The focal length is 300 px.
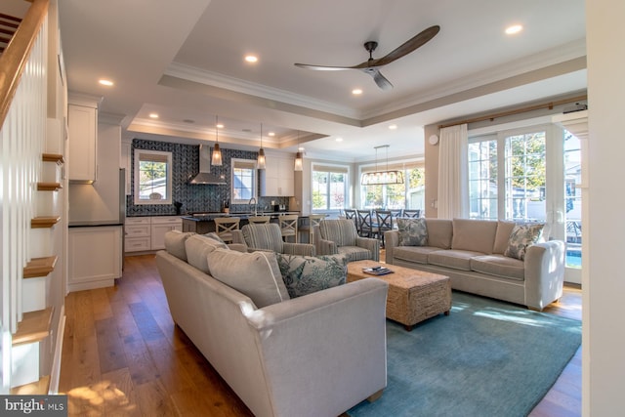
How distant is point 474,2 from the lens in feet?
8.66

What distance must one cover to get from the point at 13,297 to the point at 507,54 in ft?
15.5

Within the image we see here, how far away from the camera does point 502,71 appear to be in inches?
154

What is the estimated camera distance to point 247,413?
1730 millimetres

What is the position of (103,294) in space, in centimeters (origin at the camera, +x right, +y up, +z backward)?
(-272, -111, -390)

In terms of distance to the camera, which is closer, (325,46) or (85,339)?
(85,339)

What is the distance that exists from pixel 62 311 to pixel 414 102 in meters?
5.35

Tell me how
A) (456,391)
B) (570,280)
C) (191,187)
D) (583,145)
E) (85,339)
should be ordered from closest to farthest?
(583,145)
(456,391)
(85,339)
(570,280)
(191,187)

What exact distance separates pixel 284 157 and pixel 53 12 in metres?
6.83

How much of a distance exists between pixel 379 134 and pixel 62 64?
17.3ft

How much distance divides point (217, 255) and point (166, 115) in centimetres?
494

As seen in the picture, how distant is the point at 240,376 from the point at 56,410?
2.63ft

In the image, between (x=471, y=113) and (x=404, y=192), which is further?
(x=404, y=192)

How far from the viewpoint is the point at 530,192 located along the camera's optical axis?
463 cm

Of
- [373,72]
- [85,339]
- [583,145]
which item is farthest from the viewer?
[373,72]

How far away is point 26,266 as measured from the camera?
3.94 ft

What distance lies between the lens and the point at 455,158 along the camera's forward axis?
17.3 feet

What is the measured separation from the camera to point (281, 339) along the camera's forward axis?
4.36 feet

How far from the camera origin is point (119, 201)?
474 centimetres

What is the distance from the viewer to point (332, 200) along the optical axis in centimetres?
987

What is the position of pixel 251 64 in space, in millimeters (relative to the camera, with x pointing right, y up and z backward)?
(-775, 1823, -3818)

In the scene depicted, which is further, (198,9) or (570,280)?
(570,280)

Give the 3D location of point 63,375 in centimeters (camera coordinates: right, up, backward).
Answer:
(-174, -117, -211)
